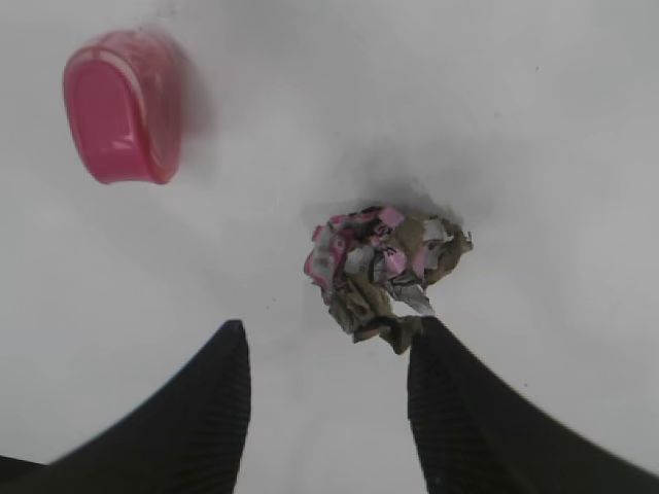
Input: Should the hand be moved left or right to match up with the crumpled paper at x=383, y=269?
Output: The crumpled paper at x=383, y=269? right.
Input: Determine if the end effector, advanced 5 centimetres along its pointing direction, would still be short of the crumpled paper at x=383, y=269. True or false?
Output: false
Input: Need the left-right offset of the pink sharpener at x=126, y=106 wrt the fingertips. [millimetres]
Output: For the pink sharpener at x=126, y=106: 46 millimetres to the left.
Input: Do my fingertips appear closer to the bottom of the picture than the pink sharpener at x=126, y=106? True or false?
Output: True.
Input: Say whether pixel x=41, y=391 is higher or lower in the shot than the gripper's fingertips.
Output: In the shot, pixel x=41, y=391 appears lower than the gripper's fingertips.
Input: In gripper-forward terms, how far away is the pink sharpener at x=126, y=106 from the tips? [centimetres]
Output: Still 2.2 centimetres.
